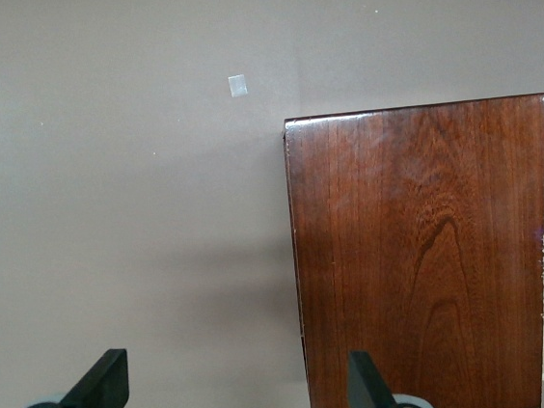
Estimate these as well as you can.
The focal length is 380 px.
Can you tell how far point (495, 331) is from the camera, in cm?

40.1 centimeters.

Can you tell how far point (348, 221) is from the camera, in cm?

38.5 centimeters.

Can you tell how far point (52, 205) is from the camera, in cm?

59.5 centimeters.

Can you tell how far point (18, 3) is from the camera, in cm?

55.7 centimeters.

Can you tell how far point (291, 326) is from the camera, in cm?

61.9 centimeters.

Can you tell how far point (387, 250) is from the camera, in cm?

38.9 centimeters.

